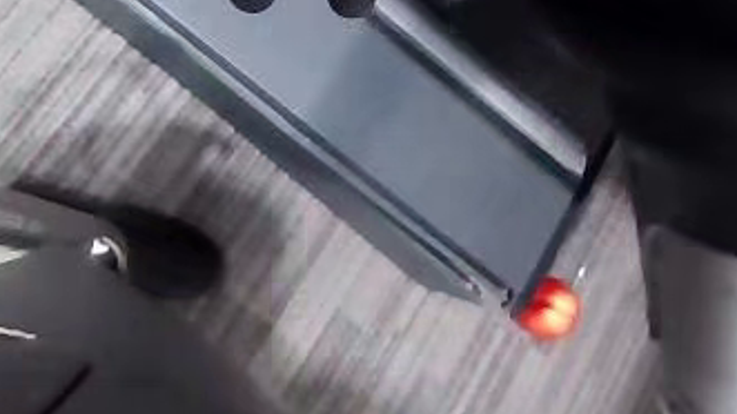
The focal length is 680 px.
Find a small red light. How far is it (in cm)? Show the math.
Location: (553, 312)
Edge pixels: (534, 337), (572, 287)
Apparent size = sqrt((572 - 534)^2 + (337 - 287)^2) = 63 px
Physical size ≈ 6.1 cm
Distance from the camera = focal length * physical size / apparent size = 680 * 6.1 / 63 = 65.8 cm
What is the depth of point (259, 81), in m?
0.474
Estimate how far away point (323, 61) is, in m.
0.488
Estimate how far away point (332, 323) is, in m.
0.628
